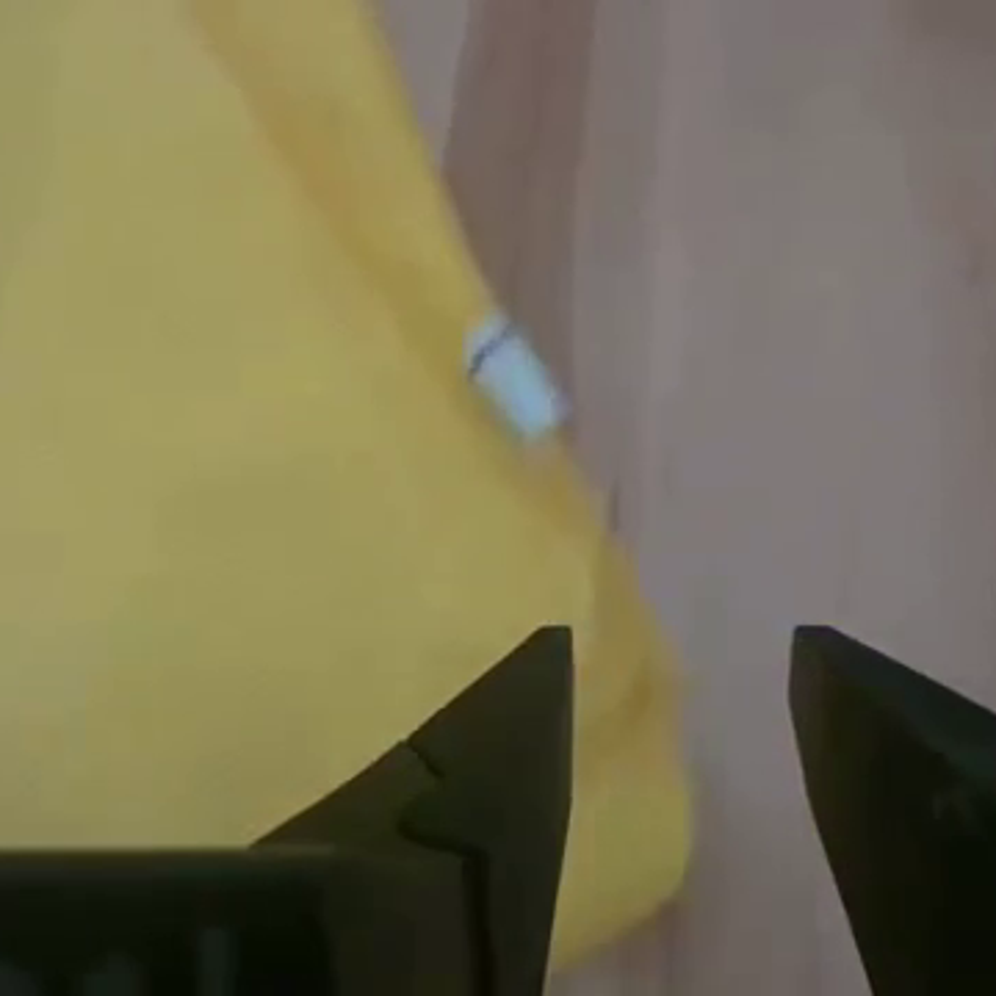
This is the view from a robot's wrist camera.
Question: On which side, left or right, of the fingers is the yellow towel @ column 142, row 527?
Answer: left

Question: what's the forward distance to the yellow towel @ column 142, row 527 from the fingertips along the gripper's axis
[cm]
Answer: approx. 4.1 centimetres

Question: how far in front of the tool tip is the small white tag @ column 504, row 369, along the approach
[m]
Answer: approx. 0.068 metres

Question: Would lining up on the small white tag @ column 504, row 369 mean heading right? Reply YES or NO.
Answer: NO

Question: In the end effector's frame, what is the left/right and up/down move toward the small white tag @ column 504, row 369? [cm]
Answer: left by 2.8 centimetres and up by 2.0 centimetres

